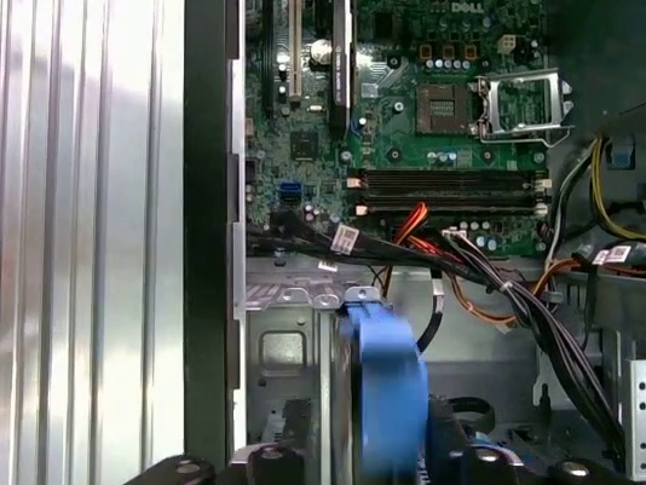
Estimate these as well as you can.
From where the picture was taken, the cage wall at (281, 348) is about 15 inches away.
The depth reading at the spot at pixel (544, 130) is 14 inches.
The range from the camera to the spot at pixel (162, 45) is 15 inches.
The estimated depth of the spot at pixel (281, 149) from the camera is 15 inches.
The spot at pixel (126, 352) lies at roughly 15 inches from the camera.
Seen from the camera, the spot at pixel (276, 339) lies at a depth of 15 inches.
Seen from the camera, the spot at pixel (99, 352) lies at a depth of 15 inches.
